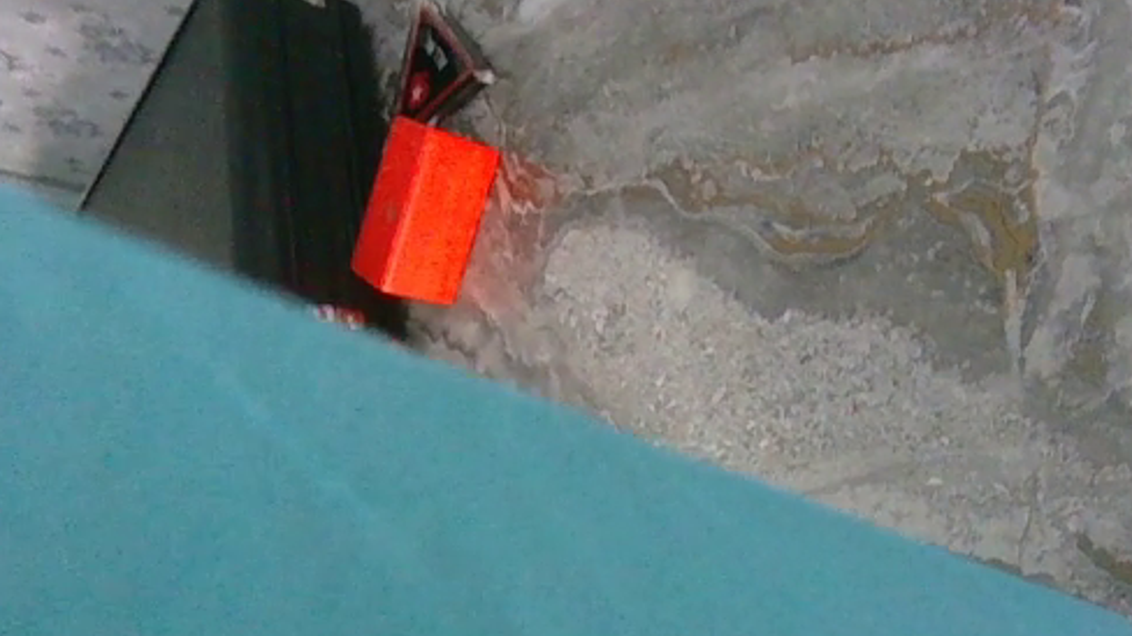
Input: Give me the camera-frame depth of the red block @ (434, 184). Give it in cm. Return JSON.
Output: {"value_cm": 31.9}
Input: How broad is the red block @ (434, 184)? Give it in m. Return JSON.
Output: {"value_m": 0.038}
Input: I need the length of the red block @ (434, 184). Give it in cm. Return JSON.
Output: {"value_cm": 6.1}
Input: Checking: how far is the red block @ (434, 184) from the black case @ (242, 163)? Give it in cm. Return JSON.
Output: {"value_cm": 8.0}
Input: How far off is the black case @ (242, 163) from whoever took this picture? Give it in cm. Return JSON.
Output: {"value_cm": 33.6}
